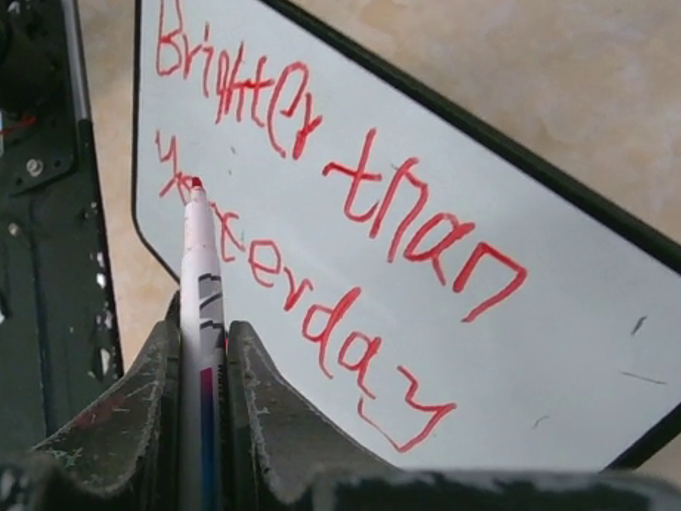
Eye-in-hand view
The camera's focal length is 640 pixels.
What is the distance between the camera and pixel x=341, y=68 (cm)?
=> 24.2 cm.
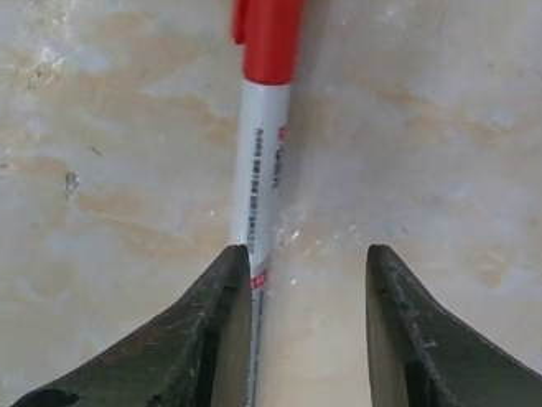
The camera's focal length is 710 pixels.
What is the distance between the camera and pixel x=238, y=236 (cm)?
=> 17.3 cm.
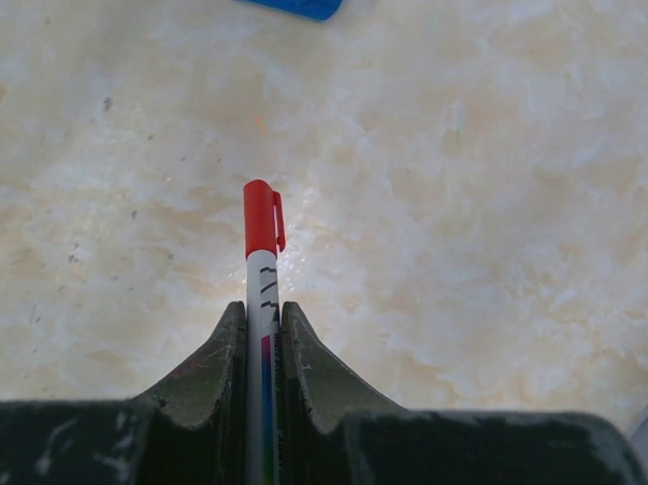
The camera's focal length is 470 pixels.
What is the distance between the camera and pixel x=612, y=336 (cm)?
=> 30.4 cm.
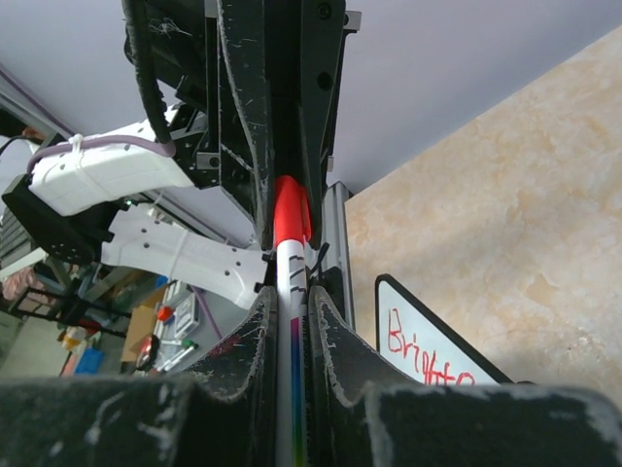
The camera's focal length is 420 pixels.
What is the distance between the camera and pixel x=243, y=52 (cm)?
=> 19.2 cm.
